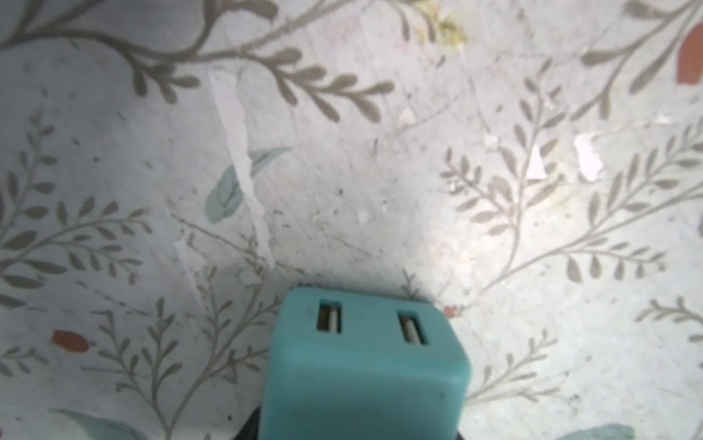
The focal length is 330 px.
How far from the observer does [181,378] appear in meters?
0.089

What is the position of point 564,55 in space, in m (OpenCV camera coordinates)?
(0.043, -0.031, 0.069)

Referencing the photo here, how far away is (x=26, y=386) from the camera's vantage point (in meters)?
0.088

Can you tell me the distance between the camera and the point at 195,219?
3.02 inches

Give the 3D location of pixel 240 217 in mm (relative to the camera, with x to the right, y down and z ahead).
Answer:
(-26, 0, 77)

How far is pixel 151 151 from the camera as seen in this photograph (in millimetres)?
72

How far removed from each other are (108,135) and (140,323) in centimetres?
4.4

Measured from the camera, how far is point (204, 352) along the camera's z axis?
0.285 feet

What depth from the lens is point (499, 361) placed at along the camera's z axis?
9.0 cm

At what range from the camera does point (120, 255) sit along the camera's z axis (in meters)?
0.079

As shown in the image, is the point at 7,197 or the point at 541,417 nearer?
the point at 7,197

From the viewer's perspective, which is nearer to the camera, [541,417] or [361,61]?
[361,61]

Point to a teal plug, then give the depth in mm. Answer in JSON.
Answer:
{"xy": [360, 375], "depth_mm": 61}

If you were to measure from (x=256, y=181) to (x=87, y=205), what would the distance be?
40mm

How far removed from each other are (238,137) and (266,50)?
0.057 feet

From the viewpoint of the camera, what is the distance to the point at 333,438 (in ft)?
0.209

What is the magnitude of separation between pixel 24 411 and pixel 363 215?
0.364 feet
